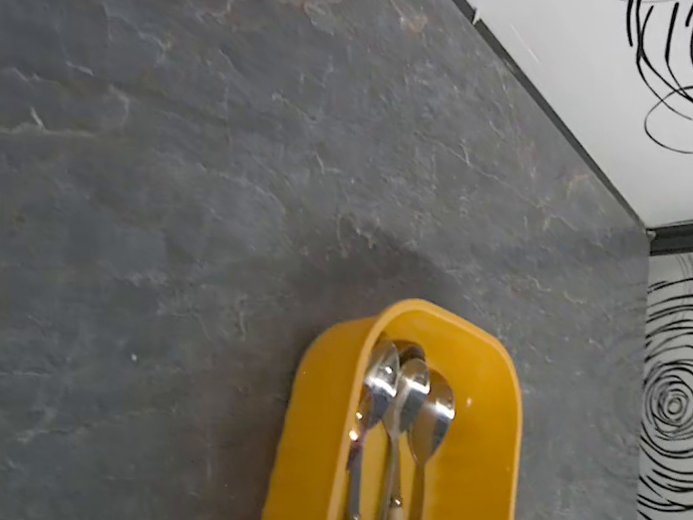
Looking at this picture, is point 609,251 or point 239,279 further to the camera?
point 609,251

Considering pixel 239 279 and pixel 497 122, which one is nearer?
pixel 239 279

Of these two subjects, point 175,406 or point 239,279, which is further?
point 239,279

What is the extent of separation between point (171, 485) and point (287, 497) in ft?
0.179

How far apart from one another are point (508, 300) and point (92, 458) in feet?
1.148

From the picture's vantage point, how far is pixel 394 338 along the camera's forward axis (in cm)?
43.8

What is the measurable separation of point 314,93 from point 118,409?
20.2 cm

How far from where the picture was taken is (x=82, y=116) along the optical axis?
0.343 m

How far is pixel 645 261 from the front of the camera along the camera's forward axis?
2.690 ft

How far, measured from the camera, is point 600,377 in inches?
27.46

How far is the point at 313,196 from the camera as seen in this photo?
1.427 ft

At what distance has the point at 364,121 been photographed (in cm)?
47.2

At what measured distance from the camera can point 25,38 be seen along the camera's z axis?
328mm

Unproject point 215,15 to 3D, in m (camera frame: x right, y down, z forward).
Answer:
(-0.069, -0.128, 0.395)

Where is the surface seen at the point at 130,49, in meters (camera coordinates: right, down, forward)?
(-0.101, -0.098, 0.360)

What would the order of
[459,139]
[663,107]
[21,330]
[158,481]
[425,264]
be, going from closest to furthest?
[21,330], [158,481], [425,264], [459,139], [663,107]

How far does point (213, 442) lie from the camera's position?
1.240ft

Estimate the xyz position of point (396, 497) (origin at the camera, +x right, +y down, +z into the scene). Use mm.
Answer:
(37, 142, 454)

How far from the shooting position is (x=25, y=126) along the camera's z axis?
0.327m

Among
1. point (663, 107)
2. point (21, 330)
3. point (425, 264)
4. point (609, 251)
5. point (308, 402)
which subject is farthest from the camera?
point (609, 251)

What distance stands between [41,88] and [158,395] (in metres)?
0.140

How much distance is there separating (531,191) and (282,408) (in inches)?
13.04

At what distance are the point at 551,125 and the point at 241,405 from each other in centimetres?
42.9
